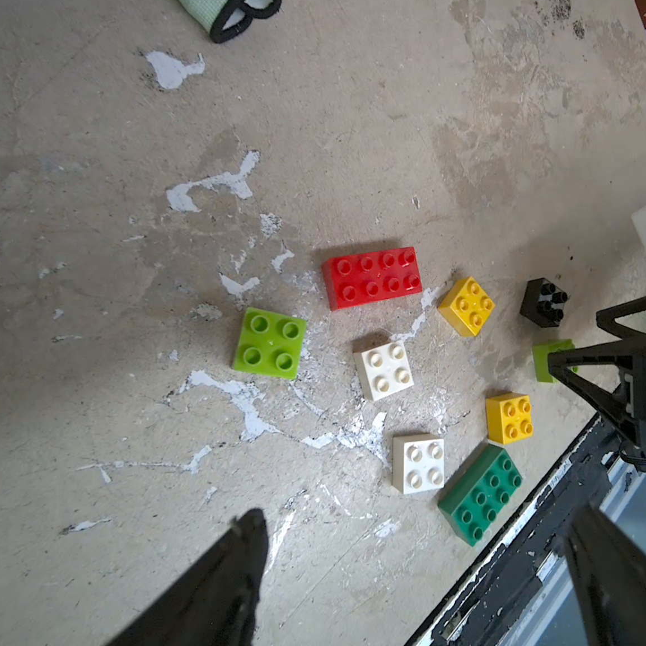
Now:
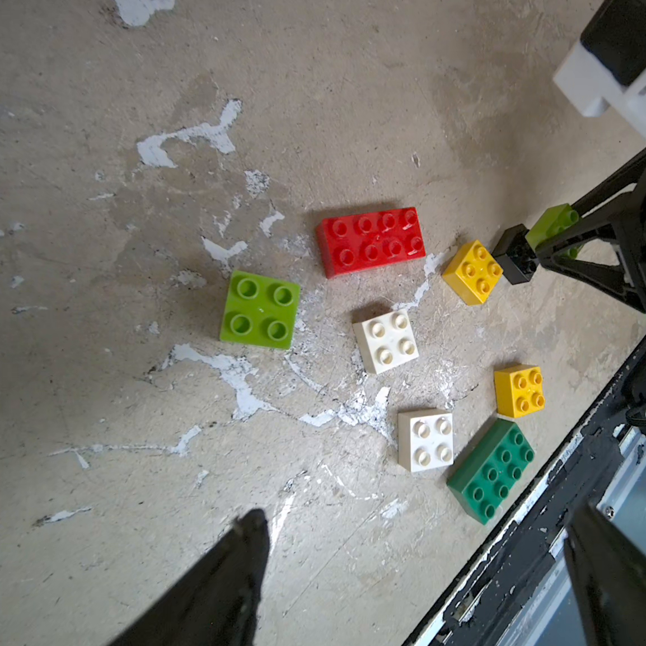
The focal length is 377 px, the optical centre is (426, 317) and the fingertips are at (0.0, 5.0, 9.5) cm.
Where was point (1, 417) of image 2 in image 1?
[37, 435]
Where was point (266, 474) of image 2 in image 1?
[269, 492]
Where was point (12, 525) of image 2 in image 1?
[41, 533]
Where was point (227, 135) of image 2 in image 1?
[246, 182]
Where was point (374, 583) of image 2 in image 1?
[366, 599]
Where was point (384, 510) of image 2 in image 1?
[378, 530]
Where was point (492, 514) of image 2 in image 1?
[480, 537]
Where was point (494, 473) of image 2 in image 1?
[482, 497]
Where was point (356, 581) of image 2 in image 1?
[349, 597]
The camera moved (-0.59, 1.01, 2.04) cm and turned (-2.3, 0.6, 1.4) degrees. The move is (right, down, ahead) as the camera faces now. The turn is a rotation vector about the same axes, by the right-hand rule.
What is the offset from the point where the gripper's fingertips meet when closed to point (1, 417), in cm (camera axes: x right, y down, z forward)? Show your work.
Match in image 1: (37, 435)
Lens distortion: small
Corrected for the turn = (37, 435) rotated by (2.3, -0.6, -1.4) degrees = (36, 429)
Disparity in x = 36 − 1 = 35 px
Pixels from centre = 36 − 426 = -390 px
Depth = (focal length × move right − pixels from centre × move ahead) / disparity = (377 × (-0.59) − (-390) × 2.04) / 35 = (-222.43 − (-795.6)) / 35 = 573.17 / 35 = 16.4 cm
Right of the camera ≈ -18.5 cm
Down from the camera ≈ 4.1 cm
Offset = (right, down, depth) − fingertips = (-18.5, 4.1, 16.4) − (0.0, 5.0, 9.5) = (-18.5, -0.9, 6.9) cm
Between the fingers? no
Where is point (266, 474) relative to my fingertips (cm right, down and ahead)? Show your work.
Match in image 1: (269, 492)
Lens distortion: small
Corrected for the turn = (269, 492) rotated by (2.3, -0.6, -1.4) degrees = (271, 478)
Disparity in x = 271 − 266 = 5 px, too small to triangulate
Depth by eye ≈ 21.4 cm
Right of the camera ≈ -9.1 cm
Down from the camera ≈ 8.3 cm
Offset = (right, down, depth) − fingertips = (-9.1, 8.3, 21.4) − (0.0, 5.0, 9.5) = (-9.1, 3.3, 11.9) cm
Between the fingers? no
